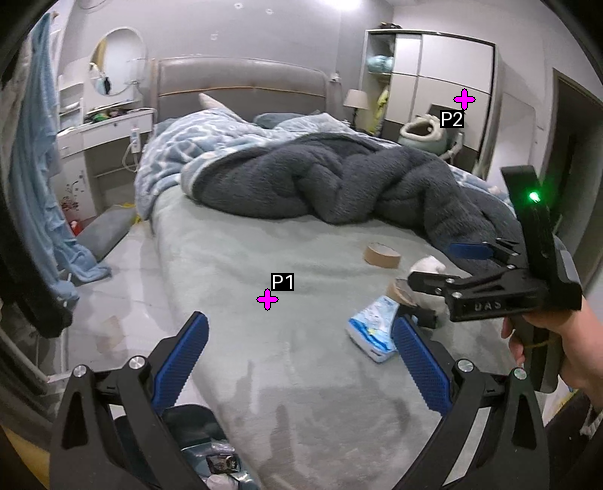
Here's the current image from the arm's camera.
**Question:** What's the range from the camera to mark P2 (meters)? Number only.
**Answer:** 1.315

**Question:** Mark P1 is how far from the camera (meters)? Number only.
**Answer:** 0.269

